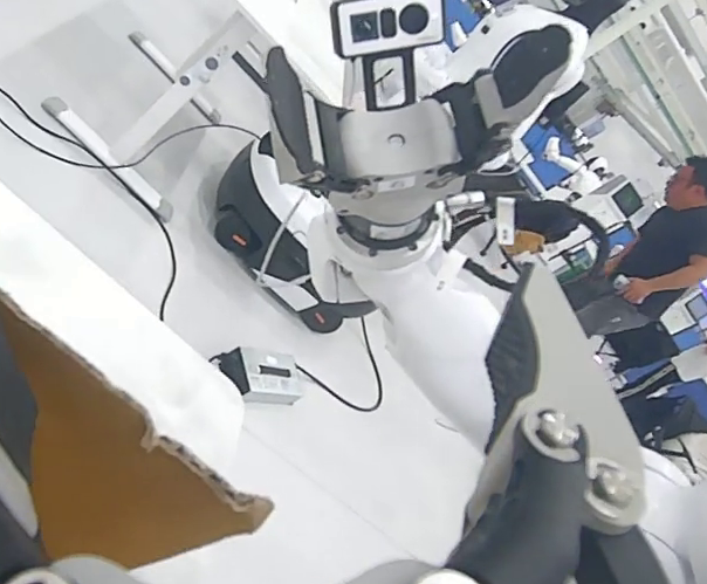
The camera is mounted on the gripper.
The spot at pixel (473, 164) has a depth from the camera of 0.29 m.
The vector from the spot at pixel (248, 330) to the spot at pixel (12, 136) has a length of 0.92 m.
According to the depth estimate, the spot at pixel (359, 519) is 1.85 m from the camera.
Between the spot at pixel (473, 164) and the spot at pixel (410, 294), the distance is 0.15 m.
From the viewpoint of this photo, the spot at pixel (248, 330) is 1.80 m away.
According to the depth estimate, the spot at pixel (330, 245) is 0.40 m from the camera.
